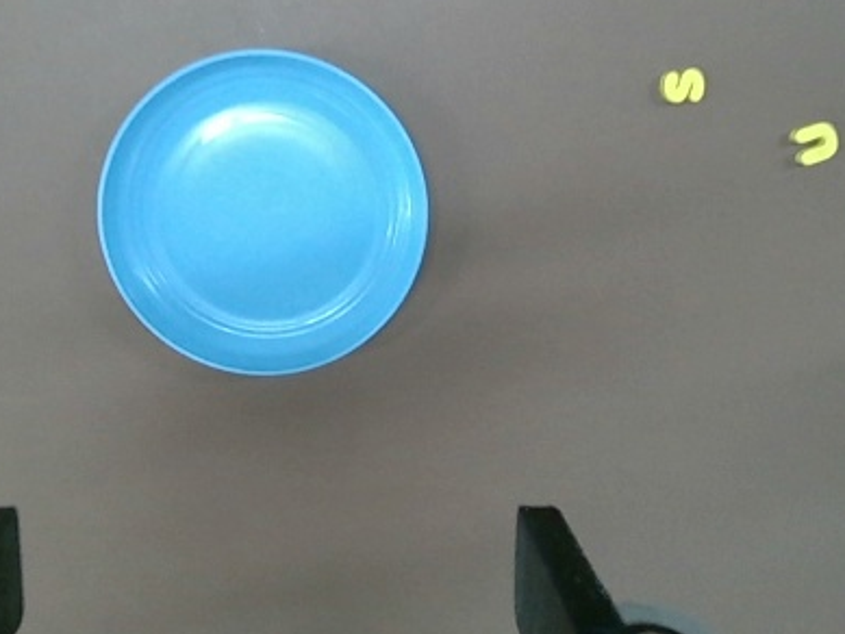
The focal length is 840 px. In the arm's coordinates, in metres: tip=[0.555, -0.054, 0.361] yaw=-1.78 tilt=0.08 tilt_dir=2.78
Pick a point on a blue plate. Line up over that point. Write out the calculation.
Blue plate: at (261, 185)
Going straight down, the gripper lands at: (314, 208)
Offset right in the image ≈ -0.032 m
Offset up in the image ≈ 0.016 m
Image right, in the arm's axes = (cos(yaw), sin(yaw)) = (cos(-1.78), sin(-1.78)) = (-0.208, -0.978)
Image up, in the arm's axes = (-sin(yaw), cos(yaw)) = (0.978, -0.208)
Move = offset right · image right + offset up · image up = -0.032 · (-0.208, -0.978) + 0.016 · (0.978, -0.208) = (0.022, 0.028) m
New position = tip + move = (0.555, -0.054) + (0.022, 0.028) = (0.577, -0.026) m
Length of the move = √(0.022² + 0.028²) = 0.036 m
Lined up before moving (within 0.02 m)? 0.036 ≥ 0.02, so no
